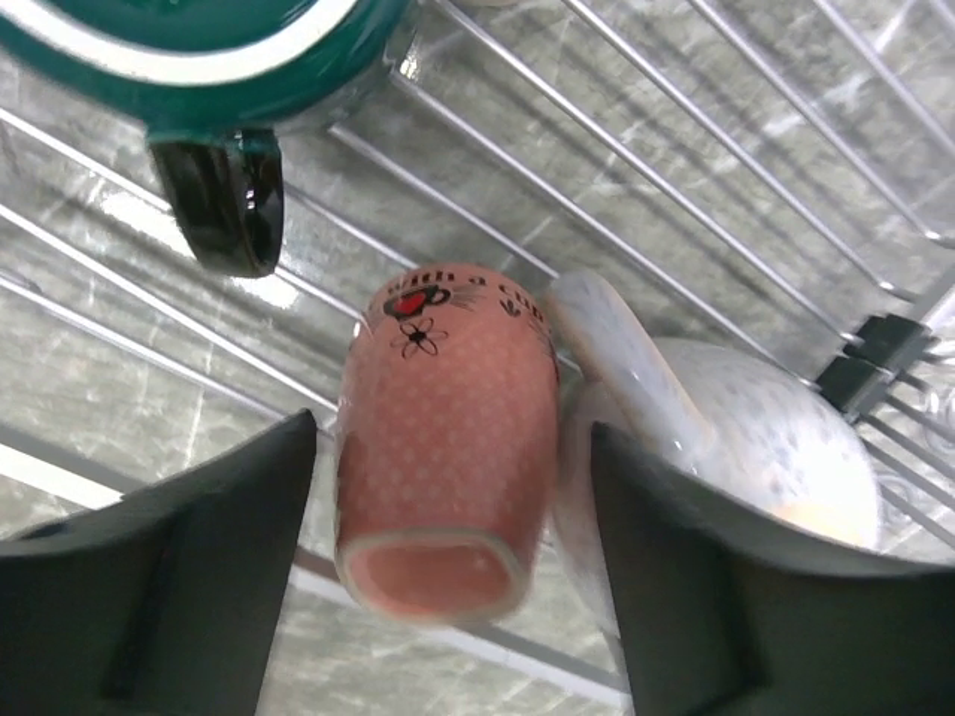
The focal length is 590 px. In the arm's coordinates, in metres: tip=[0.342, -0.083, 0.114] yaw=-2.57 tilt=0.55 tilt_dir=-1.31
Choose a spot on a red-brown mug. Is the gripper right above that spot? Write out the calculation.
Red-brown mug: at (448, 448)
Where the gripper would land: (452, 431)
Offset right in the picture ≈ -0.003 m
Offset up in the picture ≈ 0.004 m
Picture right, in the arm's axes = (cos(yaw), sin(yaw)) = (cos(-2.57), sin(-2.57)) = (-0.841, -0.541)
Picture up, in the arm's axes = (-sin(yaw), cos(yaw)) = (0.541, -0.841)
Move = offset right * picture right + offset up * picture up = -0.003 * (-0.841, -0.541) + 0.004 * (0.541, -0.841) = (0.005, -0.002) m
Target = tip + move = (0.342, -0.083) + (0.005, -0.002) = (0.347, -0.085) m
Distance to move = sqrt(0.005^2 + (-0.002)^2) = 0.005 m
Lined up (within 0.02 m)? 0.005 < 0.02, so yes
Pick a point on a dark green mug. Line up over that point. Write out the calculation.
Dark green mug: at (194, 45)
Where the gripper would land: (452, 431)
Offset right in the picture ≈ -0.043 m
Offset up in the picture ≈ 0.083 m
Picture right, in the arm's axes = (cos(yaw), sin(yaw)) = (cos(-2.57), sin(-2.57)) = (-0.841, -0.541)
Picture up, in the arm's axes = (-sin(yaw), cos(yaw)) = (0.541, -0.841)
Move = offset right * picture right + offset up * picture up = -0.043 * (-0.841, -0.541) + 0.083 * (0.541, -0.841) = (0.081, -0.047) m
Target = tip + move = (0.342, -0.083) + (0.081, -0.047) = (0.423, -0.130) m
Distance to move = sqrt(0.081^2 + (-0.047)^2) = 0.094 m
Lined up to begin with (within 0.02 m)? 0.094 >= 0.02, so no
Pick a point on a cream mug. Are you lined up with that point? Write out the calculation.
Cream mug: at (746, 448)
Where the gripper would land: (452, 431)
Offset right in the picture ≈ 0.072 m
Offset up in the picture ≈ -0.001 m
Picture right, in the arm's axes = (cos(yaw), sin(yaw)) = (cos(-2.57), sin(-2.57)) = (-0.841, -0.541)
Picture up, in the arm's axes = (-sin(yaw), cos(yaw)) = (0.541, -0.841)
Move = offset right * picture right + offset up * picture up = 0.072 * (-0.841, -0.541) + (-0.001) * (0.541, -0.841) = (-0.061, -0.038) m
Target = tip + move = (0.342, -0.083) + (-0.061, -0.038) = (0.281, -0.121) m
Distance to move = sqrt((-0.061)^2 + (-0.038)^2) = 0.072 m
Lined up (within 0.02 m)? 0.072 >= 0.02, so no
